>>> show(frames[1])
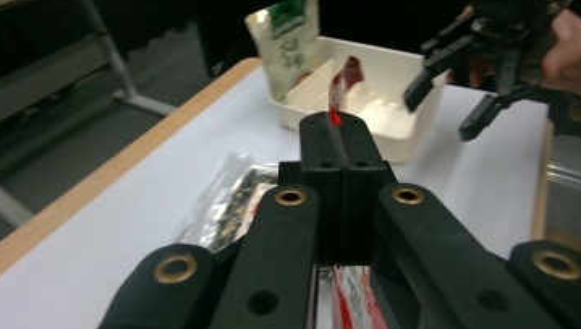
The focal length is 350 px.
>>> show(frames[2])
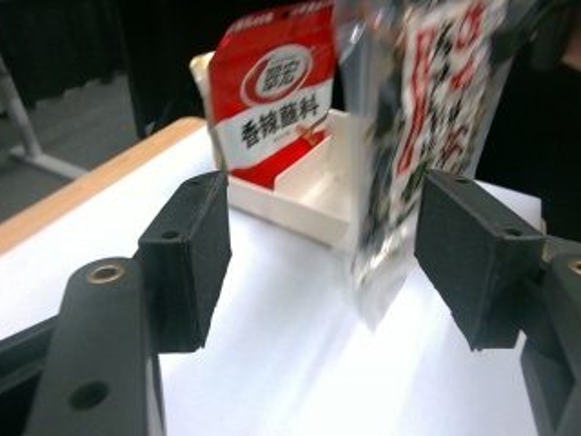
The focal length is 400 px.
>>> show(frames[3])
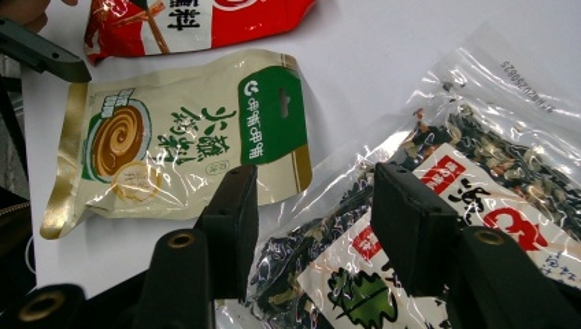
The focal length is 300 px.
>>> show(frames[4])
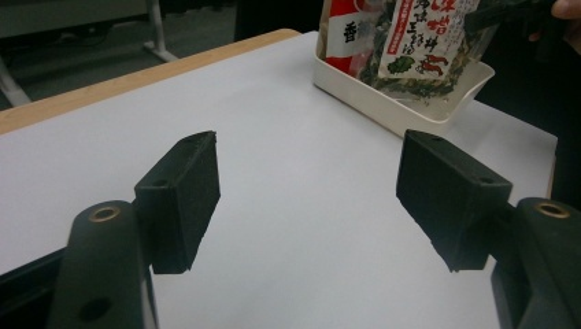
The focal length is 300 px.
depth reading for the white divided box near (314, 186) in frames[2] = 50.2 cm
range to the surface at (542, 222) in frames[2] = 47.7 cm
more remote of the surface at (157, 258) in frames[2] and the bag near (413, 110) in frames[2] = the bag near (413, 110) in frames[2]
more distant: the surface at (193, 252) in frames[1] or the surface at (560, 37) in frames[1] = the surface at (560, 37) in frames[1]
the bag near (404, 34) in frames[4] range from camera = 38.9 cm
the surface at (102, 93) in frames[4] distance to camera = 41.7 cm
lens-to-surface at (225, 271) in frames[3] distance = 7.4 cm
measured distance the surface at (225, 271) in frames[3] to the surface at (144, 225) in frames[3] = 15.0 cm
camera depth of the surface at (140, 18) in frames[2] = 132.8 cm
